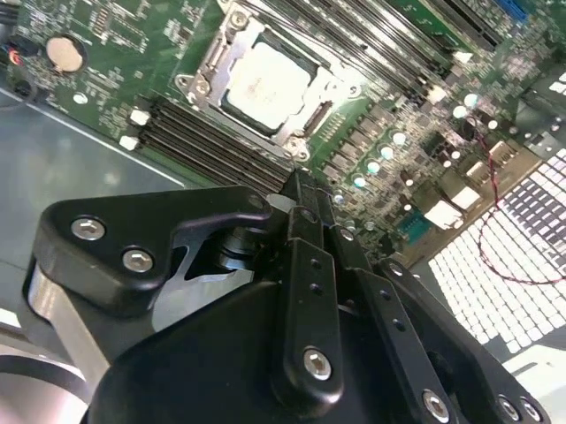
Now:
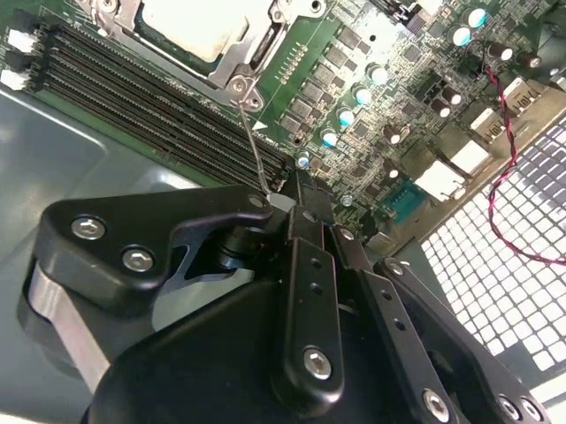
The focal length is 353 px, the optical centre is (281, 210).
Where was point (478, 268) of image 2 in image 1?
[471, 282]
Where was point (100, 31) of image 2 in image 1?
[193, 106]
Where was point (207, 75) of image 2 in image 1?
[270, 137]
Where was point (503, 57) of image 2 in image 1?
[490, 126]
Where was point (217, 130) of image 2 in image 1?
[272, 174]
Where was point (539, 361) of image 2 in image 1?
[511, 347]
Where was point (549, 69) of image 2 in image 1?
[524, 133]
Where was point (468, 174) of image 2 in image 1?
[464, 209]
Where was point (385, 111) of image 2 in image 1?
[401, 161]
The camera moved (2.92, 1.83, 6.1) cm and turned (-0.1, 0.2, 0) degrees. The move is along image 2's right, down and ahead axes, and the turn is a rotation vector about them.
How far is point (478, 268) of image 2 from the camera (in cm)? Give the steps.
Match in image 1: (471, 282)
Lens distortion: small
With the camera's turn undone = (471, 282) rotated by (0.1, -0.2, 0) degrees = (469, 281)
Disparity in y = 281 - 268 = 13 px
Pixels from centre = 281 - 210 = 71 px
Depth = (focal length · move down - pixels from centre · move ahead) / disparity = (353 · 1.83 - 71 · 6.1) / 13 = (645.99 - 433.1) / 13 = 212.89 / 13 = 16.4 cm
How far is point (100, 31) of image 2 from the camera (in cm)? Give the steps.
Match in image 1: (193, 106)
Lens distortion: small
With the camera's turn undone = (193, 106) rotated by (0.1, -0.2, 0) degrees = (192, 105)
Disparity in x = 192 - 100 = 92 px
Pixels from centre = 192 - 281 = -89 px
Depth = (focal length · move right - pixels from centre · move ahead) / disparity = (353 · 2.92 - (-89) · 6.1) / 92 = (1030.76 - (-542.9)) / 92 = 1573.66 / 92 = 17.1 cm
